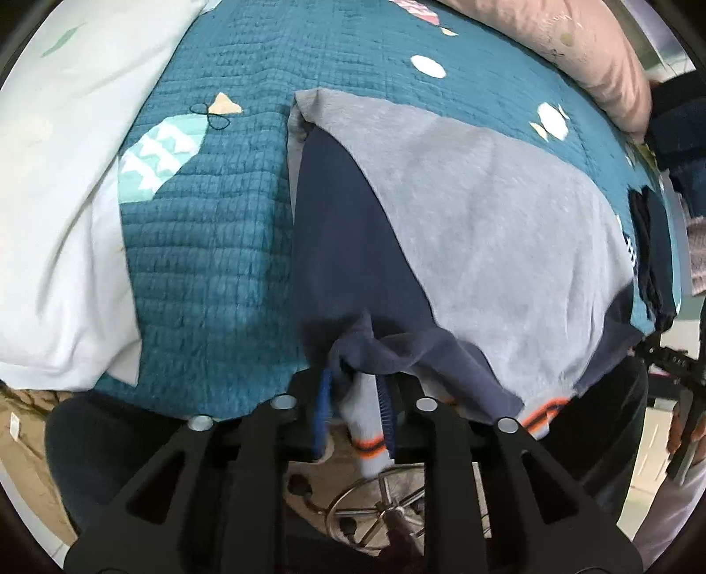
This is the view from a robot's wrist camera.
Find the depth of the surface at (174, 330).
156mm
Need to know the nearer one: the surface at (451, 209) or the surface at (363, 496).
the surface at (451, 209)
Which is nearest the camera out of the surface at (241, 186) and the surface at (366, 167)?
the surface at (366, 167)
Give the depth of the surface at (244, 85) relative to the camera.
170mm
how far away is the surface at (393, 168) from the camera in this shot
149mm
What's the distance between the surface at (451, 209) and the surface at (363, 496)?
720mm
